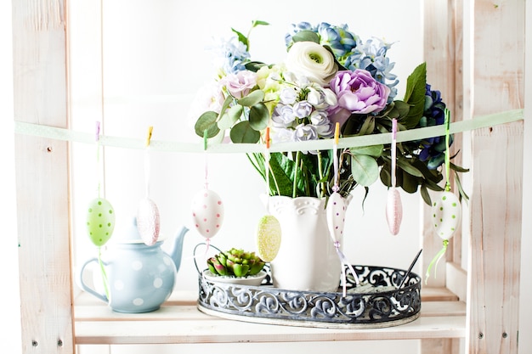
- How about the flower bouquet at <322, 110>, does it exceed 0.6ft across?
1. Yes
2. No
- 1.
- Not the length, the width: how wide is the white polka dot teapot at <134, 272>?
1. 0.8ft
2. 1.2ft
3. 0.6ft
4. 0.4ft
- 3.
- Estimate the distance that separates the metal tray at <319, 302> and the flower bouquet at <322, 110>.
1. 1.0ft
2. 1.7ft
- 1.
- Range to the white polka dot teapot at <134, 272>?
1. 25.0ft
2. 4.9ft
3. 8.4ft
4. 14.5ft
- 2.
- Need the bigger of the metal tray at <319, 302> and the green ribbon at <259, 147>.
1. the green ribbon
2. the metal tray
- 1.
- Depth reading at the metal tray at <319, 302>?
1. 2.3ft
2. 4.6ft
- 2.
